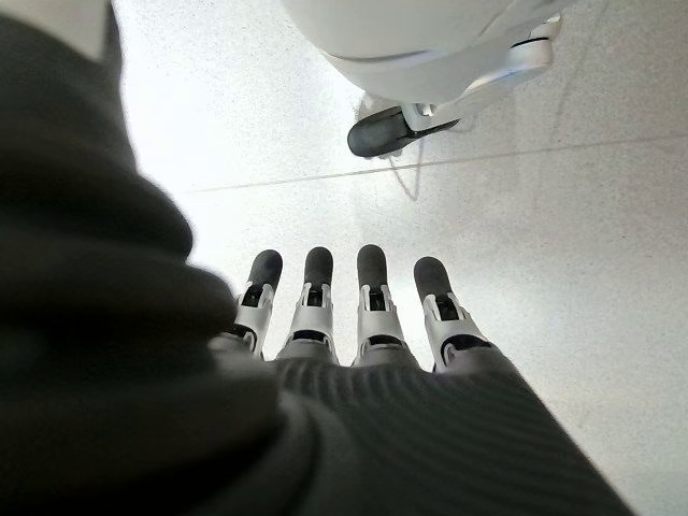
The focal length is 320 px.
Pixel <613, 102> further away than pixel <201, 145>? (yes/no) No.
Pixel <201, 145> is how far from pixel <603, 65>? 24.2 inches.
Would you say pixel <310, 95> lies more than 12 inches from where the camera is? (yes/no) Yes.
